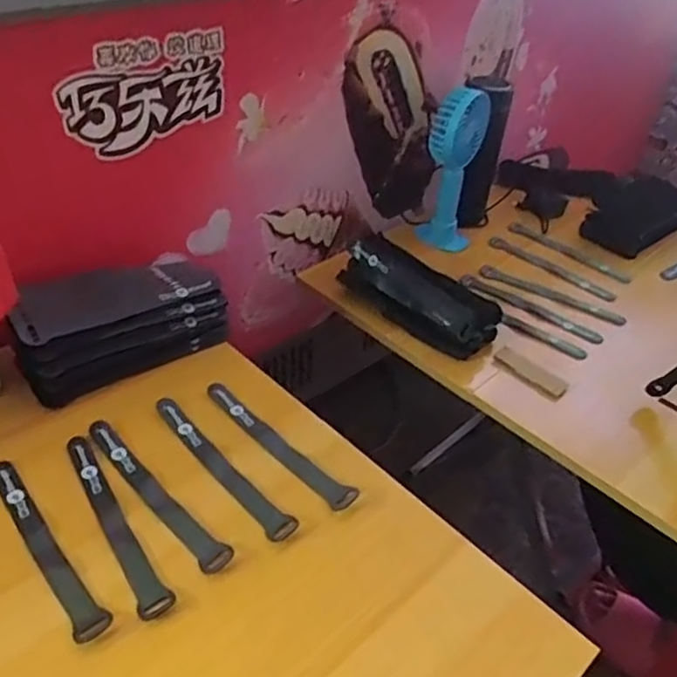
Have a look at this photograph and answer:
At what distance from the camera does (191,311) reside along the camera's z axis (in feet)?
2.19

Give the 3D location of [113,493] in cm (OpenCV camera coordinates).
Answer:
(-19.0, 13.1, 54.7)

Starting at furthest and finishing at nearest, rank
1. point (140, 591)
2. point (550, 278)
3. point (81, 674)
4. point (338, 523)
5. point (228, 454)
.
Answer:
point (550, 278), point (228, 454), point (338, 523), point (140, 591), point (81, 674)

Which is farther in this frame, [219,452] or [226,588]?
[219,452]

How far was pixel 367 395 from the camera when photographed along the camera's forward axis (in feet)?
4.62

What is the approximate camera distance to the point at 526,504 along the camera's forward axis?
102.4cm

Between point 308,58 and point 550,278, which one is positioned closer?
point 308,58

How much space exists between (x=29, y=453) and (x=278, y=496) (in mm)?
226

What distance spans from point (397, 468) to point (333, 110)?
79.9 cm

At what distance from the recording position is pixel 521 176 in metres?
1.10

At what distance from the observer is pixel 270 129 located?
30.28 inches

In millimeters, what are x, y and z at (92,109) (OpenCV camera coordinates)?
(-235, -219, 616)

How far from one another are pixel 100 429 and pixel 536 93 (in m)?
0.87

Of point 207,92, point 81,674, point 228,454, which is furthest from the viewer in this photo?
point 207,92

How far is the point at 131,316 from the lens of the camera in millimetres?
631

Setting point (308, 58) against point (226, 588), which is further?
point (308, 58)

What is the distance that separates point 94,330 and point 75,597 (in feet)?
0.80

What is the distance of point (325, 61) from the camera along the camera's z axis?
2.527 feet

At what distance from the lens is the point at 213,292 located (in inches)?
26.50

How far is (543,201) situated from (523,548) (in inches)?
22.47

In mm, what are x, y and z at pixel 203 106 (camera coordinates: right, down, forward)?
(-146, -250, 697)

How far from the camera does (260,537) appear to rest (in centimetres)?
51.7

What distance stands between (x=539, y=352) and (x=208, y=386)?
0.41 metres
